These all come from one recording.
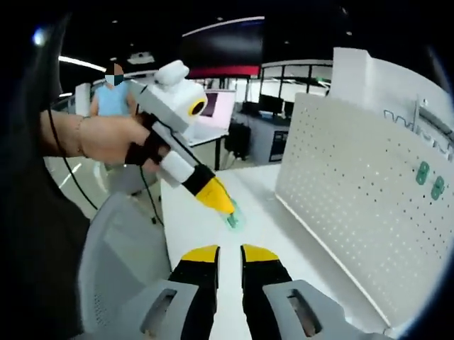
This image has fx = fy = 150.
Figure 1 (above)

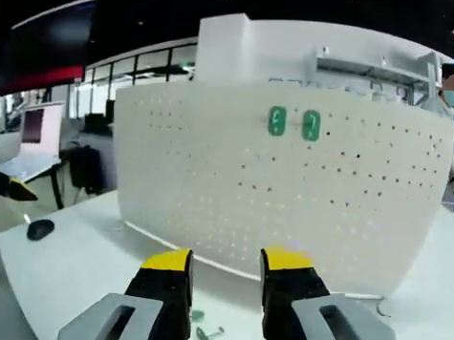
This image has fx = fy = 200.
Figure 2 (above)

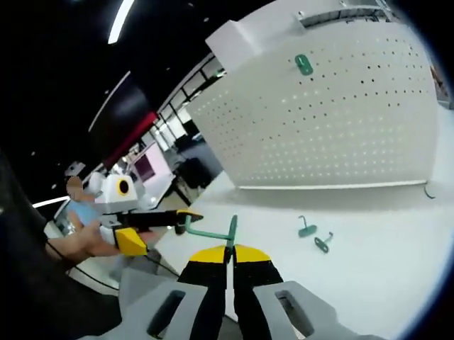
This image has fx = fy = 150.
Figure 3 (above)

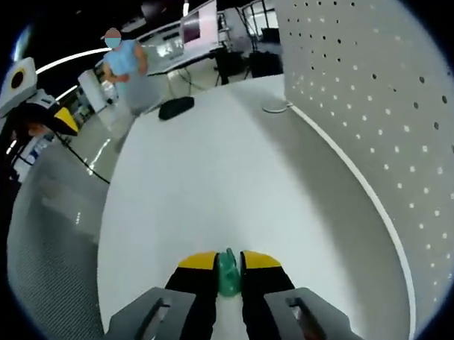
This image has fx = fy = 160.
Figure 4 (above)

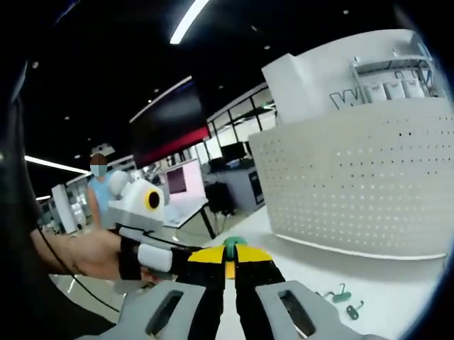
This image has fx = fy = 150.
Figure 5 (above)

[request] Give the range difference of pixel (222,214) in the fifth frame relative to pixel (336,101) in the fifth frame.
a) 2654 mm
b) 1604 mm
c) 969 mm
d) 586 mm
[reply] c) 969 mm
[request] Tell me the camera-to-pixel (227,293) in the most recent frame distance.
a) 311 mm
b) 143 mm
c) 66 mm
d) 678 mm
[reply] a) 311 mm
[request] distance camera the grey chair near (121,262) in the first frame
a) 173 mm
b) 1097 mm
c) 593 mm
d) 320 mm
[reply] a) 173 mm
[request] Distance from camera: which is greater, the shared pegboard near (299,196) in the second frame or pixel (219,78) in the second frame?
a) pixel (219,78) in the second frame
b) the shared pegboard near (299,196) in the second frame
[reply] a) pixel (219,78) in the second frame
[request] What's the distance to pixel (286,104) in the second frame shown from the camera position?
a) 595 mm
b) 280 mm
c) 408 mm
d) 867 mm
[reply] b) 280 mm
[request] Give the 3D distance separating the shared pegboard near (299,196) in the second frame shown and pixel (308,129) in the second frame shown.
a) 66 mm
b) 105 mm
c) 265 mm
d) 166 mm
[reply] b) 105 mm
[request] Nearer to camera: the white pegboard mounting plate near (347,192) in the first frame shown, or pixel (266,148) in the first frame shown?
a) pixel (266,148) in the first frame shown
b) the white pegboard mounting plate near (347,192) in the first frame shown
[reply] b) the white pegboard mounting plate near (347,192) in the first frame shown
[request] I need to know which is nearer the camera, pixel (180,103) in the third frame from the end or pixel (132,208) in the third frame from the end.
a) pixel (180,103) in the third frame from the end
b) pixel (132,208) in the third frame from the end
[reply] b) pixel (132,208) in the third frame from the end
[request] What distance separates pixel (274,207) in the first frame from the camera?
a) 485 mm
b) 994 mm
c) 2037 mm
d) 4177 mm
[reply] a) 485 mm
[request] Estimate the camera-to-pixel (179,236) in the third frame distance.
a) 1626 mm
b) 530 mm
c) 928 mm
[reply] b) 530 mm
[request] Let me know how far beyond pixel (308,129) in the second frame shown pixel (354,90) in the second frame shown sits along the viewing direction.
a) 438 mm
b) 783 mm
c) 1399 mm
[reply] c) 1399 mm
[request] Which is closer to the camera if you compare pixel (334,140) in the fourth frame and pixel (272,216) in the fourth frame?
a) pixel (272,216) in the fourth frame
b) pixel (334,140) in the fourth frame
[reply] a) pixel (272,216) in the fourth frame
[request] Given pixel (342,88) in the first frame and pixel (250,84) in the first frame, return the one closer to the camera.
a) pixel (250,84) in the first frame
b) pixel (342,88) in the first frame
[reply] b) pixel (342,88) in the first frame
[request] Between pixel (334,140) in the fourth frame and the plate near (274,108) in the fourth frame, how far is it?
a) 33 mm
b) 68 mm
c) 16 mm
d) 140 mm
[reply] d) 140 mm
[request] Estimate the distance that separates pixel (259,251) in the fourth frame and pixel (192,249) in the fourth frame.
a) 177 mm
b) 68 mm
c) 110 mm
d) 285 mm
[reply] b) 68 mm
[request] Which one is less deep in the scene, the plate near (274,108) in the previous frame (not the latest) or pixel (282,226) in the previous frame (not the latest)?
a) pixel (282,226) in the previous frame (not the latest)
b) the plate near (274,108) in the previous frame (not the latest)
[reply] a) pixel (282,226) in the previous frame (not the latest)
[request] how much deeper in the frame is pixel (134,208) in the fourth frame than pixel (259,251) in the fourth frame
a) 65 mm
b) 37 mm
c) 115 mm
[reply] a) 65 mm
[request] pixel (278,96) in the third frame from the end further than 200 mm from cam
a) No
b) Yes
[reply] b) Yes
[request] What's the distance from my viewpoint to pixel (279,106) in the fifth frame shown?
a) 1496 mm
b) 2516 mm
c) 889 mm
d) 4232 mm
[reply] b) 2516 mm
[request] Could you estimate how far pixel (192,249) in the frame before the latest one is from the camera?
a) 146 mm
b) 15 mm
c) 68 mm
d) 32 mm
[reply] a) 146 mm
